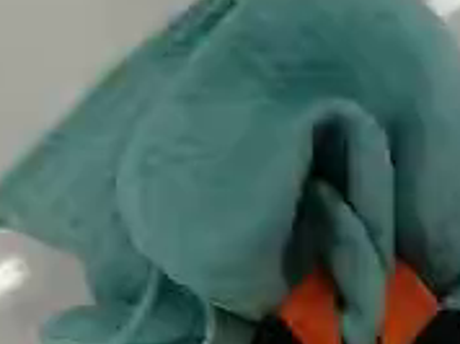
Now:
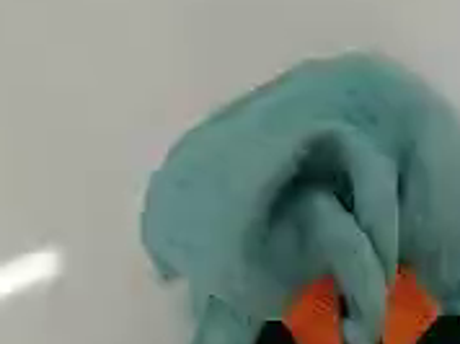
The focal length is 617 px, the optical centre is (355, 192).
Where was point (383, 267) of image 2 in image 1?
moved
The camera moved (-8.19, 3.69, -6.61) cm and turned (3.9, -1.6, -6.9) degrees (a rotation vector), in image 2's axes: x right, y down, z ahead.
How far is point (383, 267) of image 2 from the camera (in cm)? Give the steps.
In image 1: it moved, so can't triangulate
Depth by eye ≈ 16.7 cm
